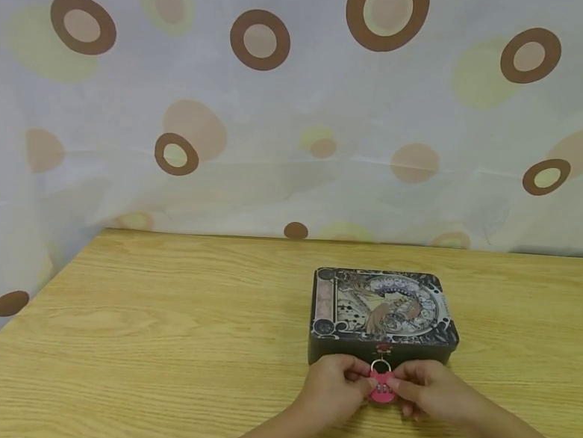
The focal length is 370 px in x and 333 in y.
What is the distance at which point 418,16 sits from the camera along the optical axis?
0.43 m

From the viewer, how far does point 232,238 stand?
2.304ft

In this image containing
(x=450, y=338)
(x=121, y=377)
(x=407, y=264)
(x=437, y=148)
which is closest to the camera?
(x=450, y=338)

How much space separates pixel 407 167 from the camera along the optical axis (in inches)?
22.65

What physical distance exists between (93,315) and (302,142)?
1.307 ft

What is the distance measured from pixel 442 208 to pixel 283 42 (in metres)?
0.39

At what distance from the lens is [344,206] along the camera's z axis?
2.083 feet

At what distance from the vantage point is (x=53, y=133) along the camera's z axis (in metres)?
0.56

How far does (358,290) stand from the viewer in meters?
0.48

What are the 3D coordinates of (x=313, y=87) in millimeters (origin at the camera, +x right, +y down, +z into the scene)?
(30, -199, 498)

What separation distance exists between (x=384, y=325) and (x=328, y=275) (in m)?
0.11

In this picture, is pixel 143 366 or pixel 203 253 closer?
pixel 143 366

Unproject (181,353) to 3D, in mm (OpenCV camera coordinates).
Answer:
(-138, 188, 492)

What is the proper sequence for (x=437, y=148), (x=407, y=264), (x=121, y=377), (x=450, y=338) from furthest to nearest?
(x=407, y=264), (x=437, y=148), (x=121, y=377), (x=450, y=338)

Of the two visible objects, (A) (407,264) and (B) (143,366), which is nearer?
(B) (143,366)

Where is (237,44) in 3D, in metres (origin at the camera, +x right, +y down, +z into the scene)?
(-0.066, -0.239, 0.456)

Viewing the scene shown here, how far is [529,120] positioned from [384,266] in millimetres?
334

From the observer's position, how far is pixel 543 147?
0.52 meters

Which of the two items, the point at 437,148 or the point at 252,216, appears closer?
the point at 437,148

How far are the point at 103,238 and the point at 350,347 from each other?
50.4 centimetres

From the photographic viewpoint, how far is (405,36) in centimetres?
44.7

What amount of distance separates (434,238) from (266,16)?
1.587ft

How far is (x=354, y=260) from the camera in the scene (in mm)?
645
